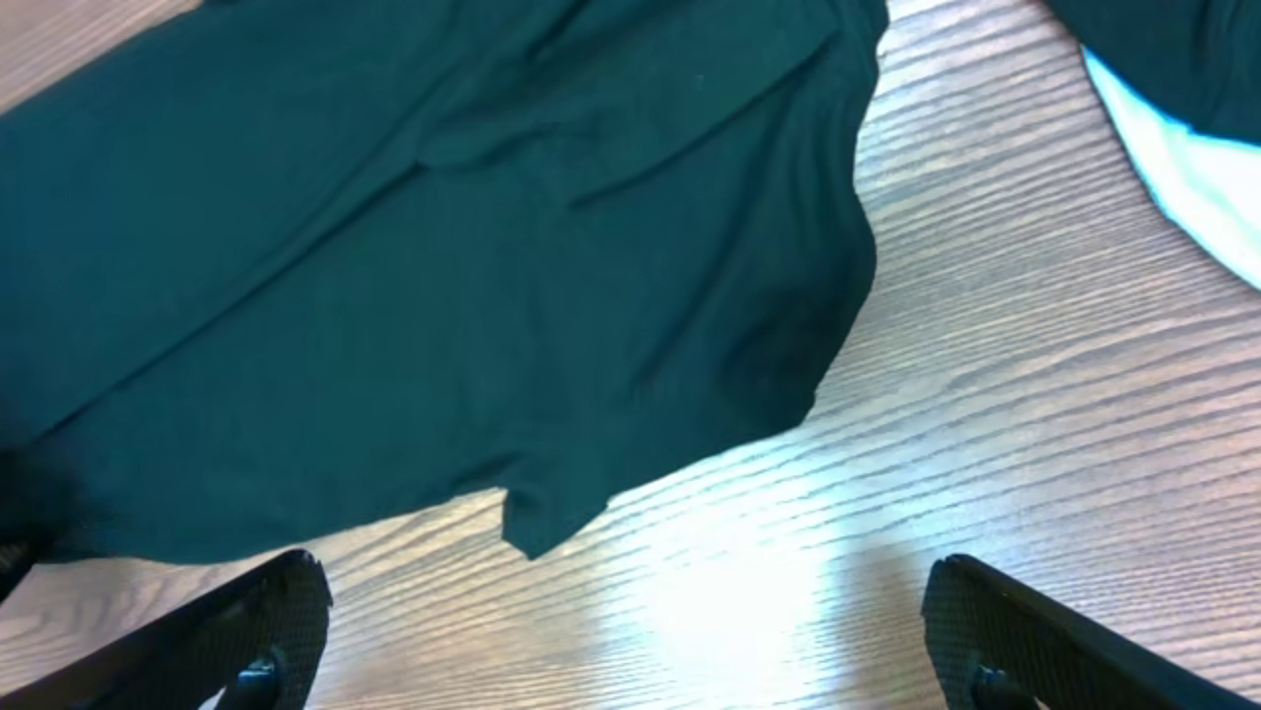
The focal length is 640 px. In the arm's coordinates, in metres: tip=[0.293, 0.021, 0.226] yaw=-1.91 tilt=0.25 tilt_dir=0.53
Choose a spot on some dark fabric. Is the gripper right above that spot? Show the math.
Dark fabric: pixel (1179, 46)
Going straight down, the gripper lands at: (719, 301)
Offset right in the image ≈ 0.171 m
Offset up in the image ≈ 0.108 m
Image right, in the arm's axes = (cos(yaw), sin(yaw)) = (cos(-1.91), sin(-1.91)) = (-0.333, -0.943)
Image up, in the arm's axes = (-sin(yaw), cos(yaw)) = (0.943, -0.333)
Move = offset right · image right + offset up · image up = 0.171 · (-0.333, -0.943) + 0.108 · (0.943, -0.333) = (0.045, -0.197) m
Target = tip + move = (0.293, 0.021) + (0.045, -0.197) = (0.338, -0.176) m
Length of the move = √(0.045² + (-0.197)²) = 0.202 m
Lined up (within 0.02 m)? 0.202 ≥ 0.02, so no
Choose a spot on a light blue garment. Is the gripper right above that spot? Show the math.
Light blue garment: pixel (1196, 168)
Going straight down, the gripper lands at: (719, 301)
Offset right in the image ≈ 0.188 m
Offset up in the image ≈ 0.063 m
Image right, in the arm's axes = (cos(yaw), sin(yaw)) = (cos(-1.91), sin(-1.91)) = (-0.333, -0.943)
Image up, in the arm's axes = (-sin(yaw), cos(yaw)) = (0.943, -0.333)
Move = offset right · image right + offset up · image up = 0.188 · (-0.333, -0.943) + 0.063 · (0.943, -0.333) = (-0.003, -0.198) m
Target = tip + move = (0.293, 0.021) + (-0.003, -0.198) = (0.290, -0.177) m
Length of the move = √((-0.003)² + (-0.198)²) = 0.198 m
Lined up (within 0.02 m)? 0.198 ≥ 0.02, so no
